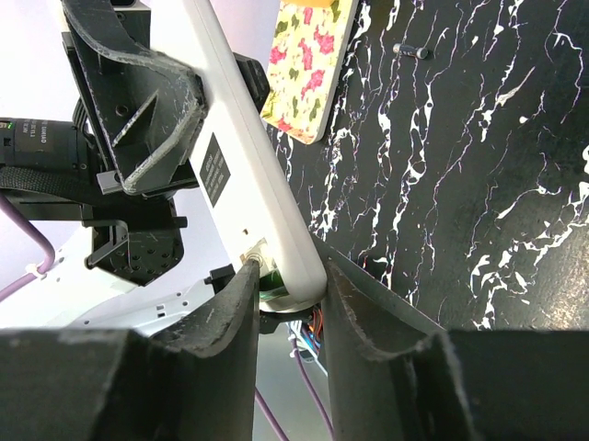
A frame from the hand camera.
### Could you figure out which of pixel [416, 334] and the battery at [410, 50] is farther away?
The battery at [410, 50] is more distant.

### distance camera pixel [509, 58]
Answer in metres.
Its depth is about 0.289 m.

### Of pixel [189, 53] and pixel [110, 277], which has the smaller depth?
That's pixel [189, 53].

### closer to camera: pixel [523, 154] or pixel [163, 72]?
Pixel [163, 72] is the nearer one.

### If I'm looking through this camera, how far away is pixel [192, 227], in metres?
Maybe 0.738 m.

